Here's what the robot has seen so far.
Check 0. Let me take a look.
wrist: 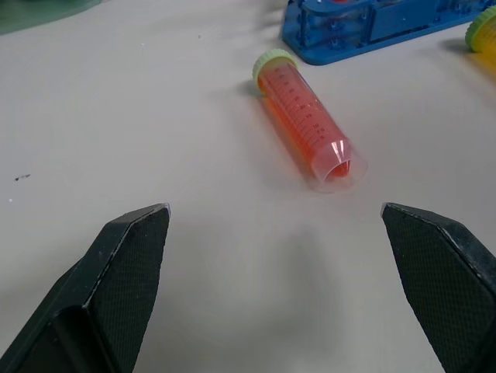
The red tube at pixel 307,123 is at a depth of 18.4 centimeters.
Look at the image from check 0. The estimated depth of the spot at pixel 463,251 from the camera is 6.6 centimeters.
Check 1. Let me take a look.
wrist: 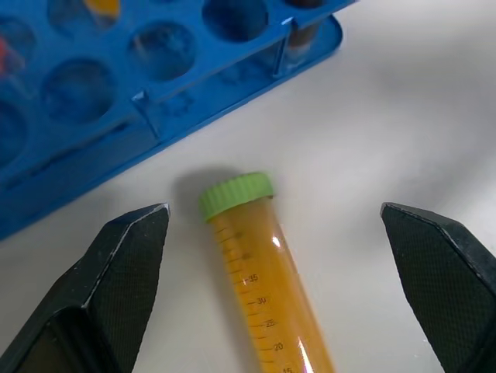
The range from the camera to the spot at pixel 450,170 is 17.1 centimeters.
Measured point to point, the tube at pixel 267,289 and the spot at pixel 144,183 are 8.0 centimeters apart.
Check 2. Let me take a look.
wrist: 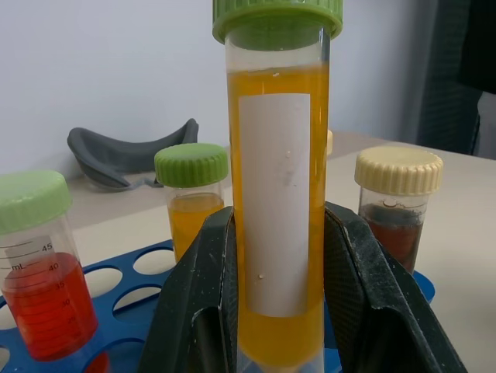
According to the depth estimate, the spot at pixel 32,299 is 12.3 centimeters from the camera.
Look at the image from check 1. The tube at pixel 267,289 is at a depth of 12.8 centimeters.
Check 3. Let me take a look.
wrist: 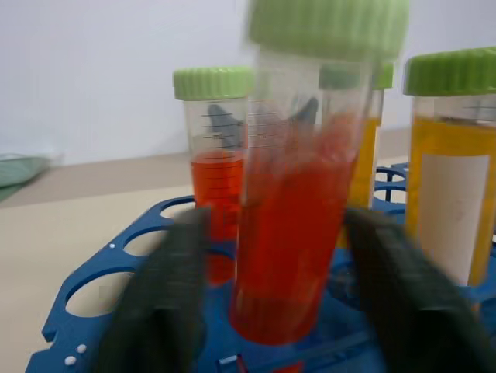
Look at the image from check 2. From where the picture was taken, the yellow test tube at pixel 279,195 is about 7.5 centimeters away.
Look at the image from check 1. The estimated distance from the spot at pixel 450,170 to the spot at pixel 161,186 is 15.8 centimeters.
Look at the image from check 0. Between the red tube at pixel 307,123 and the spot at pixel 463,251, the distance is 13.0 centimeters.
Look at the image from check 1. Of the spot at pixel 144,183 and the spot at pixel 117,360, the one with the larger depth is the spot at pixel 144,183.
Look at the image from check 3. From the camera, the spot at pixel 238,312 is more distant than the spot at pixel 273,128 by 2.4 centimeters.
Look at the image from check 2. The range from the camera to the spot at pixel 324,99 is 7.7 centimeters.
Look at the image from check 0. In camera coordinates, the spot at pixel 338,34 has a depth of 26.6 centimeters.
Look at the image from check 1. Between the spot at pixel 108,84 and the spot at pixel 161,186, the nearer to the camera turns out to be the spot at pixel 108,84.
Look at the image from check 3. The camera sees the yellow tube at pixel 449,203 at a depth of 10.2 centimeters.
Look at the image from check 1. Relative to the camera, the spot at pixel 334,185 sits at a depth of 16.2 centimeters.
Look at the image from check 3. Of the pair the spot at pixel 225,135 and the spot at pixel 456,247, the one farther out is the spot at pixel 225,135.
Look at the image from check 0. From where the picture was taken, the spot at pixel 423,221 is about 7.9 centimeters away.
